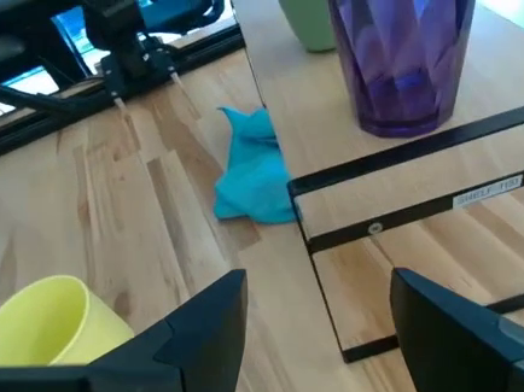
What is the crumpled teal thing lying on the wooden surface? A piece of cloth
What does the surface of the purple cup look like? It is shiny and see-through, with angled, faceted sides.
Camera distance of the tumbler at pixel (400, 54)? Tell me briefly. Close to 19.2 centimeters.
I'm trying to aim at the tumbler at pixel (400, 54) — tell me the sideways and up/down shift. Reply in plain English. 4.5 centimeters to the right and 6.3 centimeters up in the gripper's frame.
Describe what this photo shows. A small shelf with a black metal frame stands on a wooden tabletop, with a purple cup and part of a green object on top of it. A yellow cup and a crumpled teal cloth are on the table beside it. Dark gripper fingers reach in from the bottom, and some black equipment is at the upper left.
